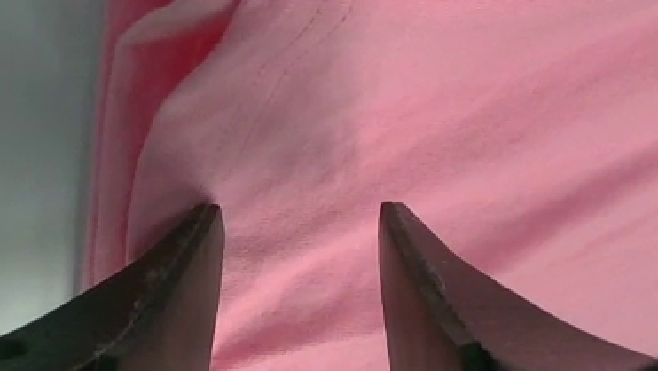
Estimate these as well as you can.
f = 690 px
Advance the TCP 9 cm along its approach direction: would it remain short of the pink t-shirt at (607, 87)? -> no
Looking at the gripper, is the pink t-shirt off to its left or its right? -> right
